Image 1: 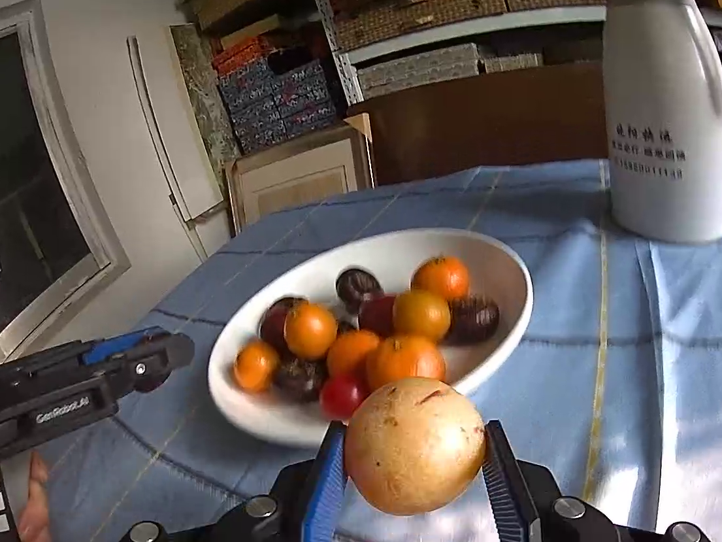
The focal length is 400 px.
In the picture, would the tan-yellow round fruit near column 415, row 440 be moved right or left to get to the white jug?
right
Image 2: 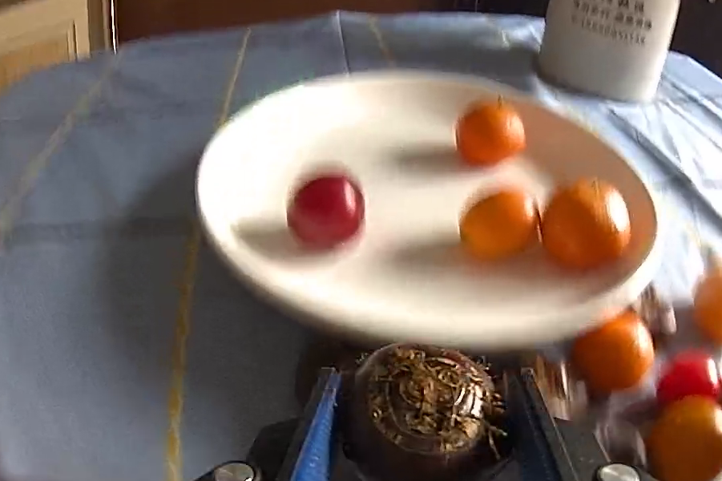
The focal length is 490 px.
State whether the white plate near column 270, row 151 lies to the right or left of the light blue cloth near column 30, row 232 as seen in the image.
right
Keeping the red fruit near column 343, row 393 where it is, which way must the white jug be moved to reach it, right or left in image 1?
left
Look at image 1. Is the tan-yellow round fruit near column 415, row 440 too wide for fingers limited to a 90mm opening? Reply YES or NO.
NO
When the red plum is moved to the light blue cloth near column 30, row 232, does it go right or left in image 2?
left
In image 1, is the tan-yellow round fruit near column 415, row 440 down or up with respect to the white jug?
down
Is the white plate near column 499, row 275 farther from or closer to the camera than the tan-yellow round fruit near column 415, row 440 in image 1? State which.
farther
